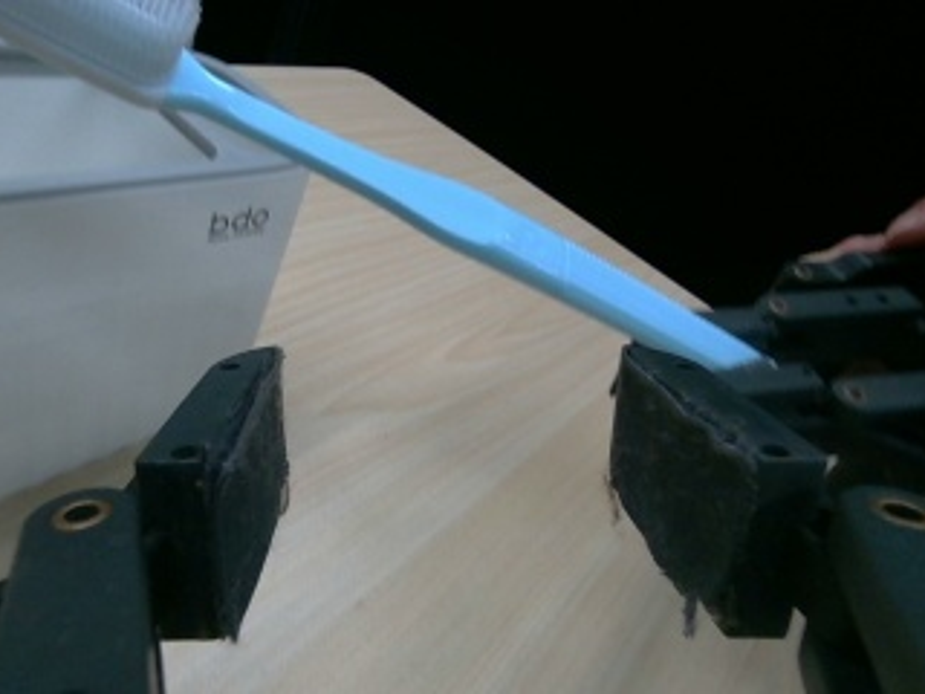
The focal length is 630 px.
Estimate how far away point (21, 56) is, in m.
0.179
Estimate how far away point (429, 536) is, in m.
0.240
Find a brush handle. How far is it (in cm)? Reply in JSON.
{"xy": [669, 333], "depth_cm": 15.2}
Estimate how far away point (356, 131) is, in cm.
51.7
